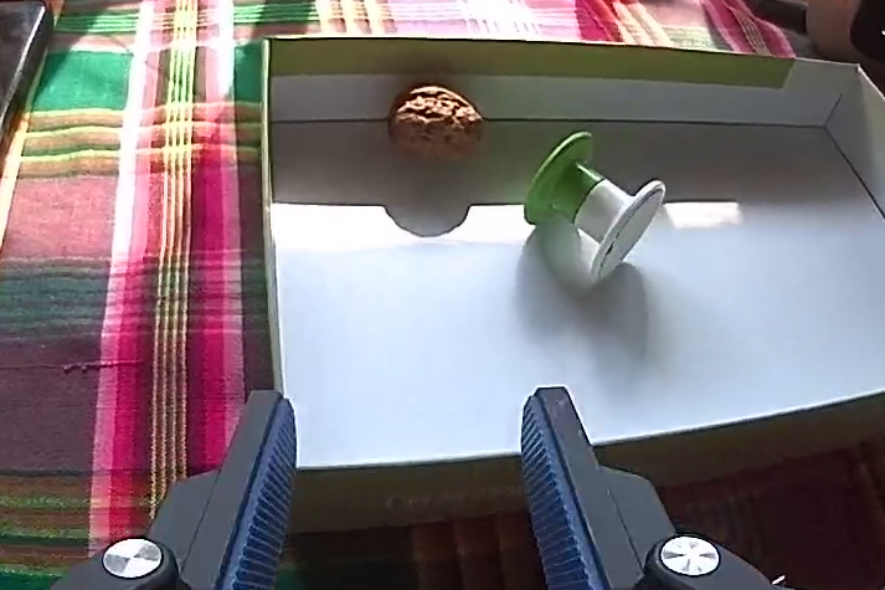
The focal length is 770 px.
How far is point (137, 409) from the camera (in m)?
0.183
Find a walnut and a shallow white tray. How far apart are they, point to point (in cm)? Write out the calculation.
Walnut: at (431, 119), depth ≈ 23.6 cm
Shallow white tray: at (790, 311), depth ≈ 22.9 cm
Gap across the image ≈ 13.4 cm
Depth gap = 23.6 - 22.9 = 0.7 cm
Straight-line distance = √(gap across the image² + depth gap²) = √(13.4² + 0.7²) = 13.4 cm
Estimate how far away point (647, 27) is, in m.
0.340
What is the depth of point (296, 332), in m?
0.202
